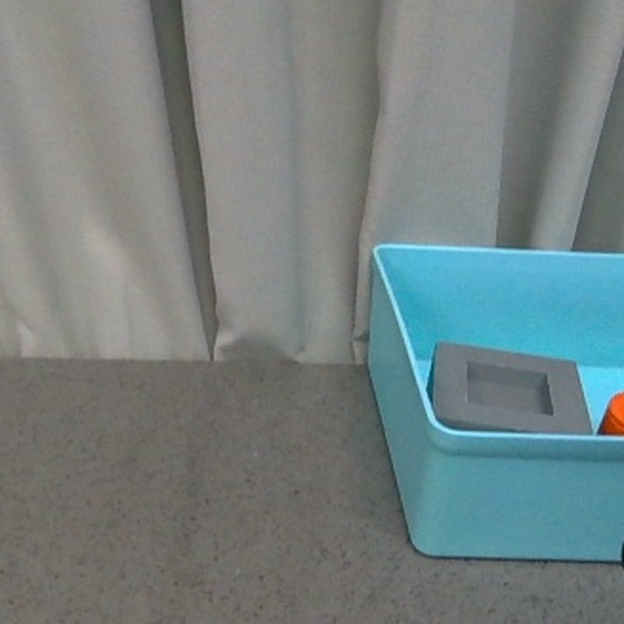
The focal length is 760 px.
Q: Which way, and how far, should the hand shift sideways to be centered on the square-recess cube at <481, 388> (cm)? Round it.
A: 16 cm right
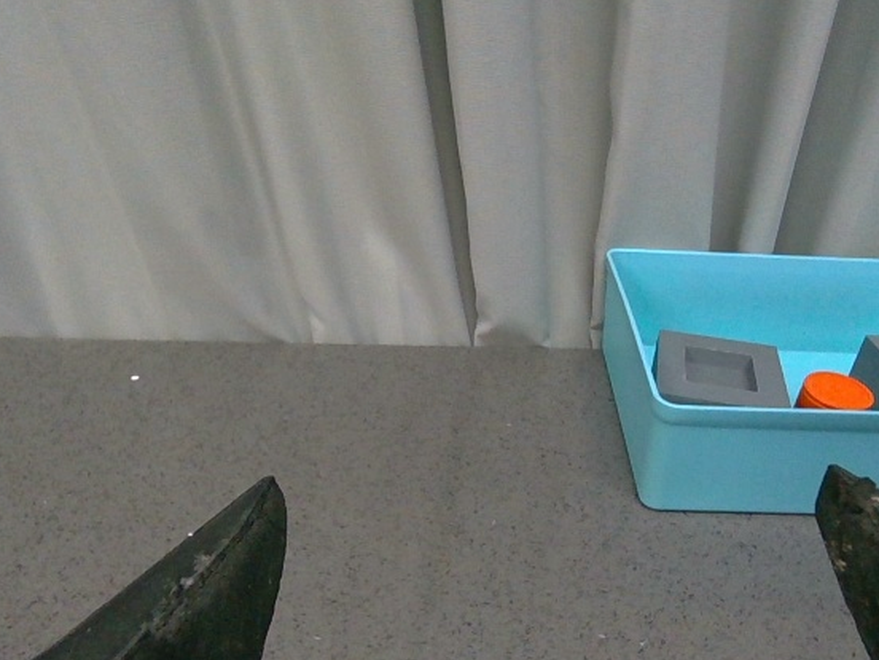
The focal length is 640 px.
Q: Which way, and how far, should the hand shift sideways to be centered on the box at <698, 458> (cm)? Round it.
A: 13 cm right
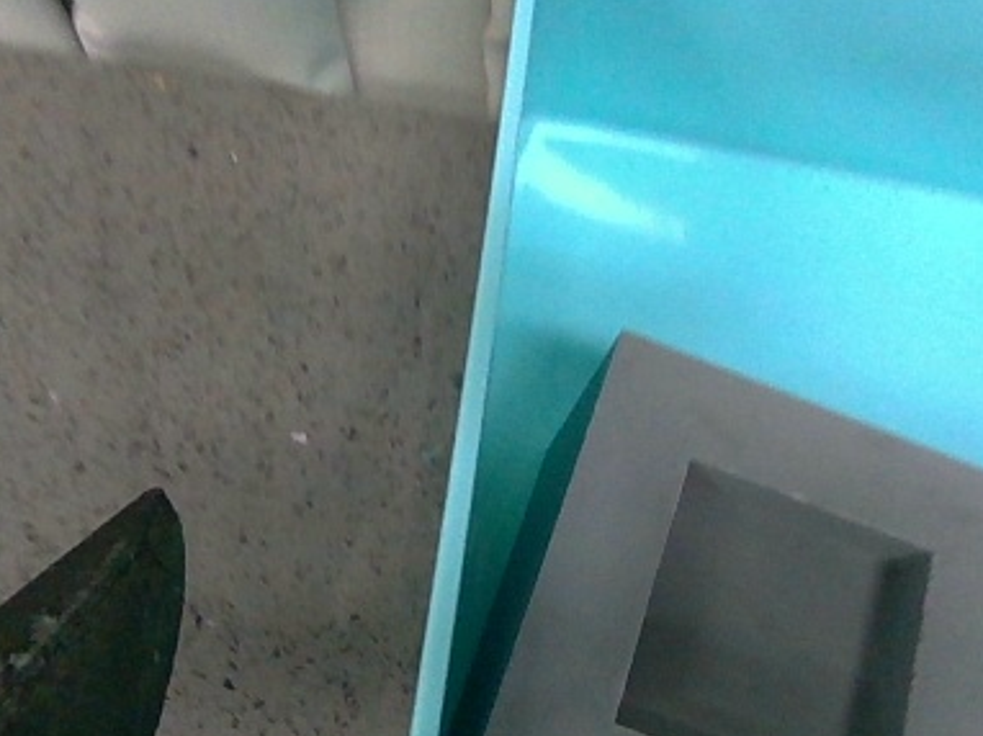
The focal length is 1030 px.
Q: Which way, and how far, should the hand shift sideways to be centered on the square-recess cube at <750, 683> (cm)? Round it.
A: 3 cm right
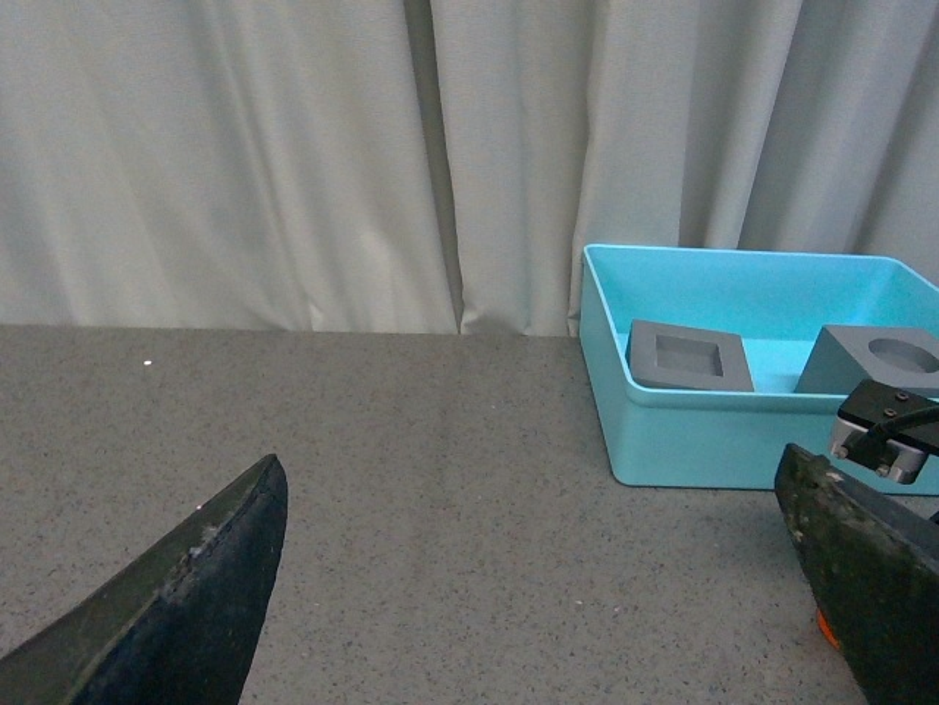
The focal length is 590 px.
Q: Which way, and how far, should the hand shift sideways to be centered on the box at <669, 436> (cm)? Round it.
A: 14 cm right
